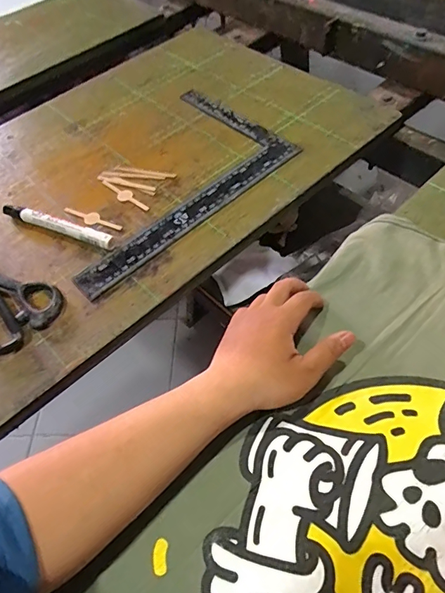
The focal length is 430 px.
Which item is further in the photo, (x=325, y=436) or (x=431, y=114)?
(x=431, y=114)

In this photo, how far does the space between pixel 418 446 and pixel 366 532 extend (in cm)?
7.2

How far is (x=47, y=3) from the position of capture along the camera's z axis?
0.952 meters

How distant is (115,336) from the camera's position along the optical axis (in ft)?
1.303

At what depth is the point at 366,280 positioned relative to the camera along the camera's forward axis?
0.403 meters

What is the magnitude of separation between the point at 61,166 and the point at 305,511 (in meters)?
0.476

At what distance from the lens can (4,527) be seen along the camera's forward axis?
241mm

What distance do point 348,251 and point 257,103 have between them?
293 millimetres

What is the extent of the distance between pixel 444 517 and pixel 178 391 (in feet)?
0.648

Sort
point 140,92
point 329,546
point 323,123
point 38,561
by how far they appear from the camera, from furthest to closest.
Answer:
point 140,92
point 323,123
point 329,546
point 38,561

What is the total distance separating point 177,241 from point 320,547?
0.993ft

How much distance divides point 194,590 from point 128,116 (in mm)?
556

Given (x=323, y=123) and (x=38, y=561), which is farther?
(x=323, y=123)

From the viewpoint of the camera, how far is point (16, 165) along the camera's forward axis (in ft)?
1.816

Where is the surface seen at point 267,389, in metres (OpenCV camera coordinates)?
(0.032, 0.066, 0.308)

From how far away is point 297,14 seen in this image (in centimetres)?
71.2

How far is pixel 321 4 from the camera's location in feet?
2.242

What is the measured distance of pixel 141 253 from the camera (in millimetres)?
449

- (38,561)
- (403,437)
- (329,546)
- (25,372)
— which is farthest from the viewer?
(25,372)

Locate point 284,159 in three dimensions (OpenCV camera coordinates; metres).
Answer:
(0.074, -0.164, 0.518)

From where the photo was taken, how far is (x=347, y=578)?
0.273 m

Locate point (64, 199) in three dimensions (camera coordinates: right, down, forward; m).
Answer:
(-0.188, -0.116, 0.517)

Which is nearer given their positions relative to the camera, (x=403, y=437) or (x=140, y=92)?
(x=403, y=437)
